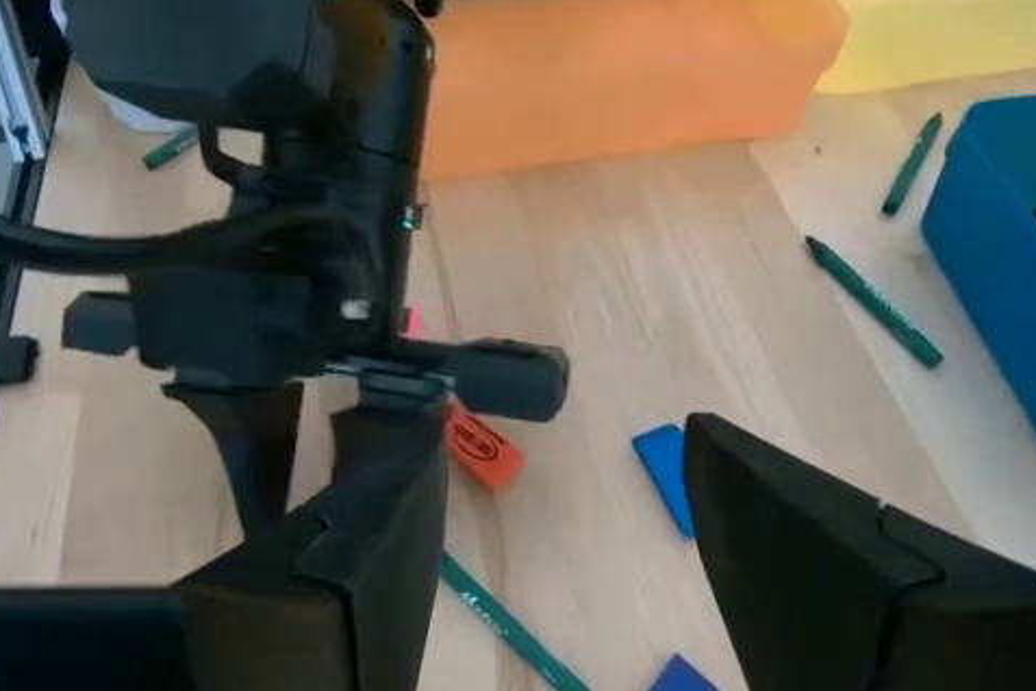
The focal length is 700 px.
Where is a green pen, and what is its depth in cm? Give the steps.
Location: (837, 268)
Edges: (806, 238), (938, 364)
Apparent size = sqrt((938 - 806)^2 + (364 - 238)^2) = 182 px
Actual size ≈ 8.7 cm
Distance = focal length * actual size / apparent size = 700 * 8.7 / 182 = 33.5 cm
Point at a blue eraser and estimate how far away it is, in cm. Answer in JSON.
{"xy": [659, 446], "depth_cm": 30.7}
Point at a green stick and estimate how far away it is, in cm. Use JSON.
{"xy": [924, 142], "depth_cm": 39.8}
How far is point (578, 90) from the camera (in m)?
0.366
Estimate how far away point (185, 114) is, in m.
0.177
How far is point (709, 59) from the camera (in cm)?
36.1
